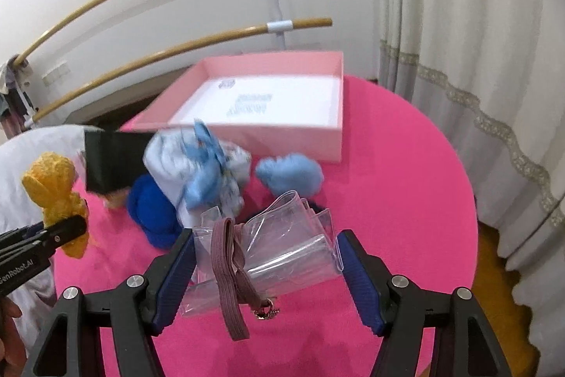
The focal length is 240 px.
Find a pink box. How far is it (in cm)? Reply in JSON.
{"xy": [265, 102], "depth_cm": 36.1}
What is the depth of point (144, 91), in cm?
125.6
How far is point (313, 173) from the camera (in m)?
0.208
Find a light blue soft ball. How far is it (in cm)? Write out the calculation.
Position in the image: (298, 172)
Opposite edges: (255, 174), (323, 176)
Span in pixels = sqrt((323 - 255)^2 + (176 - 174)^2) = 68 px
Physical span: about 6.1 cm
Depth = focal length * physical span / span in pixels = 240 * 6.1 / 68 = 21.5 cm
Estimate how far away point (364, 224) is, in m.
0.196
